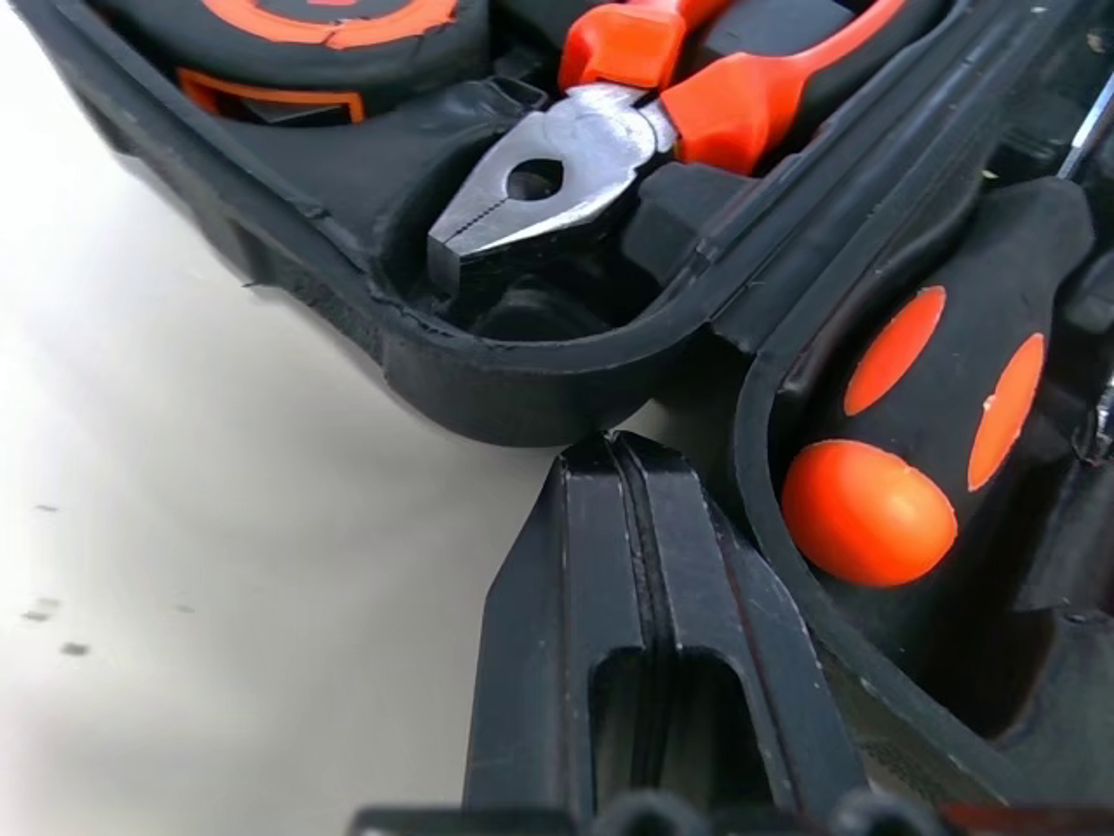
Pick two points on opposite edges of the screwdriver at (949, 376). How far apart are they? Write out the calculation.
Physical span: about 2.3 cm
Edge pixels: (881, 331), (1022, 425)
Span in pixels = sqrt((1022 - 881)^2 + (425 - 331)^2) = 169 px
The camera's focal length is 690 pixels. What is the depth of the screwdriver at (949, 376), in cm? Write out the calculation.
Depth = focal length * physical span / span in pixels = 690 * 2.3 / 169 = 9.4 cm
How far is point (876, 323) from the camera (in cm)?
10.3
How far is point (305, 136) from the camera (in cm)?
9.6
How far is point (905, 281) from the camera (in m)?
0.102
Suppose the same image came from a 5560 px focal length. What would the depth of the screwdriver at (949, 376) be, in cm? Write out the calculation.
Depth = focal length * physical span / span in pixels = 5560 * 2.3 / 169 = 75.7 cm
